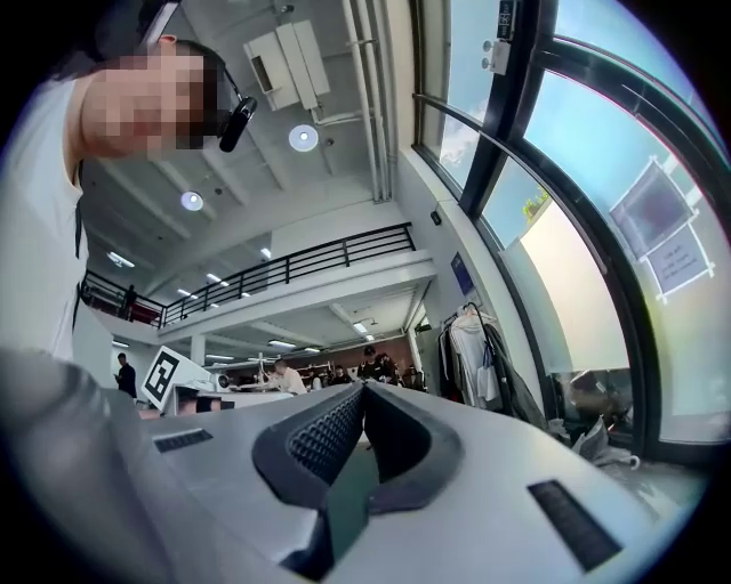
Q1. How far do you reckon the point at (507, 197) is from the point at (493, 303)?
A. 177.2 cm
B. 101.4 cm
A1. B.

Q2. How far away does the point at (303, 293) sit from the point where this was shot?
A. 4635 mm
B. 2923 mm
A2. B.

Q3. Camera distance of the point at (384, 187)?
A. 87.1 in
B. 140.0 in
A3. B.

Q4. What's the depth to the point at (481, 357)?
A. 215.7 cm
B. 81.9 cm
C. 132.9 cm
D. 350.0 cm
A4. C.

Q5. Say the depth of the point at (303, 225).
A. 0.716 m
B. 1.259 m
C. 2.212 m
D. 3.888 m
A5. D.

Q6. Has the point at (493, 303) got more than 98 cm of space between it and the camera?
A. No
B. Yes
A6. B.

